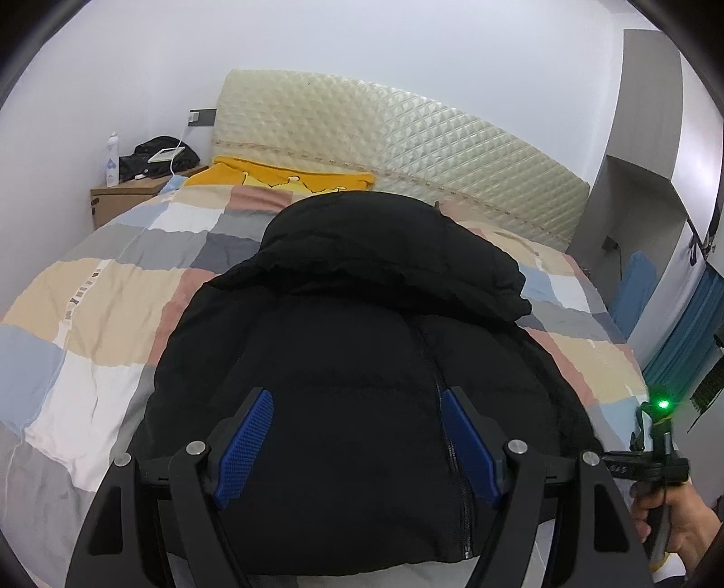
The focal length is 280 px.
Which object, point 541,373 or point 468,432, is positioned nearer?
point 468,432

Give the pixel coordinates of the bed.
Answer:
[90,307]

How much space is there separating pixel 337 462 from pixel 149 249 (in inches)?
21.42

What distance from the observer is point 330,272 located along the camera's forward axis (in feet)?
1.230

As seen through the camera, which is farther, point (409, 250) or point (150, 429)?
point (409, 250)

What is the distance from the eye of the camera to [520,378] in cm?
32.3

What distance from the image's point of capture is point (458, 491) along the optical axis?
0.196 m

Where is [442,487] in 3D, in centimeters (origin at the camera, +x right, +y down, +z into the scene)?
(7.1, 14.5, 19.5)

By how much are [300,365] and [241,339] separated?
7.9cm

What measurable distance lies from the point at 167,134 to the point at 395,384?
4.987 feet

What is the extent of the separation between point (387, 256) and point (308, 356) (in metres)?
0.180

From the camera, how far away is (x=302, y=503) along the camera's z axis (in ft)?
0.521

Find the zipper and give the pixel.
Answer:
(452,457)

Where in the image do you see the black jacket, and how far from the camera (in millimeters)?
(363,361), 288 millimeters

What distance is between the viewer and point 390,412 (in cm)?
24.3

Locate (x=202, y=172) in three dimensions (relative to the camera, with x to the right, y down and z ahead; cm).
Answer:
(-53.3, -48.9, 74.7)

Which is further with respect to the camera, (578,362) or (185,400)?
(578,362)

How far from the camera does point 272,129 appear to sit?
86.4 centimetres

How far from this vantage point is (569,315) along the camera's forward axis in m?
0.708

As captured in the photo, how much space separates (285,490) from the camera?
0.536 feet
